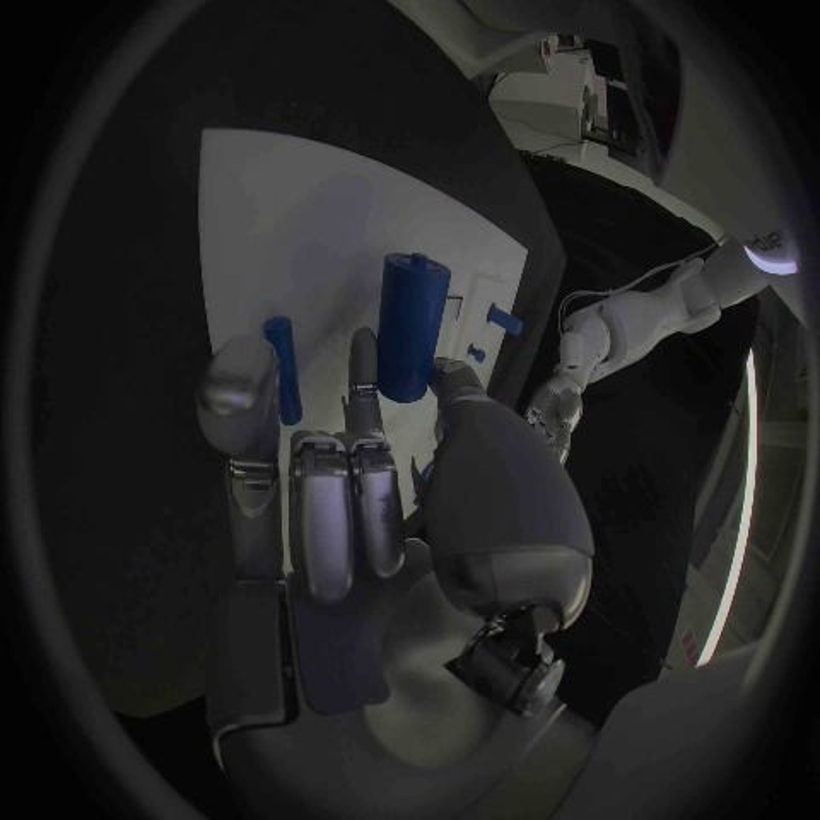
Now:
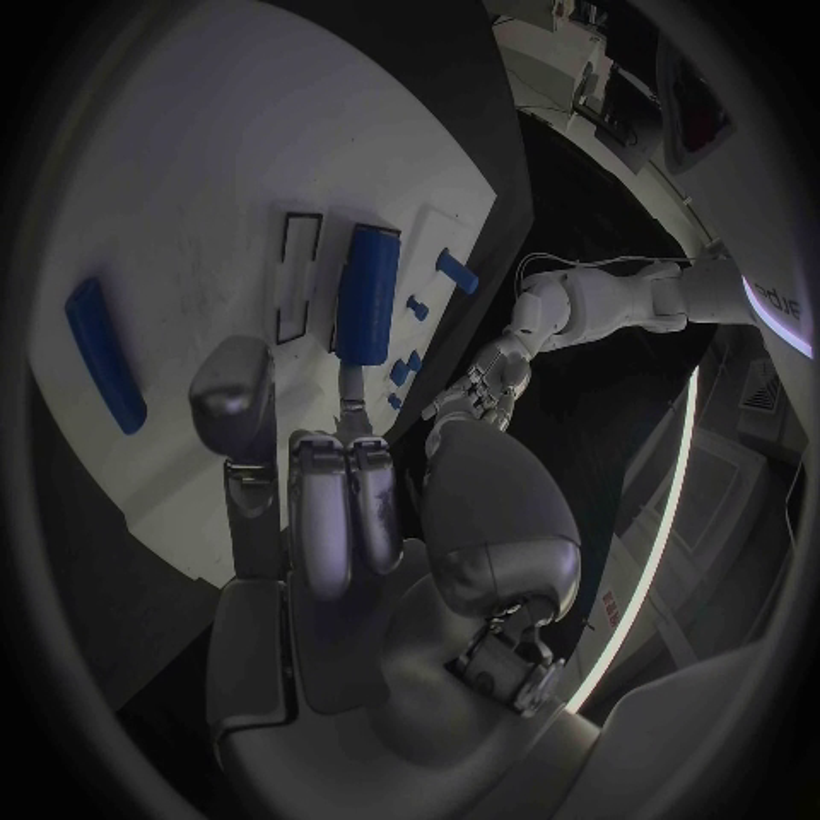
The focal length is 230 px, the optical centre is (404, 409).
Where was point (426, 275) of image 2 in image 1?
[480, 327]
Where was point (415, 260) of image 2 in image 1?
[472, 316]
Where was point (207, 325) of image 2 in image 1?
[344, 360]
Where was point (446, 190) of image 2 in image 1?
[488, 259]
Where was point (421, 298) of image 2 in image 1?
[478, 345]
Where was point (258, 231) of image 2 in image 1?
[378, 302]
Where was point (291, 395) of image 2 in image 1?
[387, 422]
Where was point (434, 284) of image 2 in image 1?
[488, 333]
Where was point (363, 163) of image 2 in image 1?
[434, 253]
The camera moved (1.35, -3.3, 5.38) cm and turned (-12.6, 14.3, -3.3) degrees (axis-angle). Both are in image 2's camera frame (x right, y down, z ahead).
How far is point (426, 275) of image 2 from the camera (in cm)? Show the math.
Same point in image 1: (480, 327)
Lens distortion: too large to triangulate
Depth by eye ≈ 21.0 cm
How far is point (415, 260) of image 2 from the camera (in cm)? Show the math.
Same point in image 1: (472, 316)
Lens distortion: too large to triangulate
Depth by eye ≈ 18.0 cm
